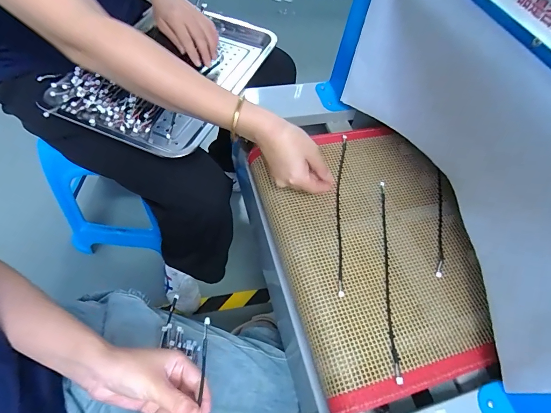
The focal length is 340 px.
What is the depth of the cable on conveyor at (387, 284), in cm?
45.3
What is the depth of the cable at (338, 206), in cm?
50.2
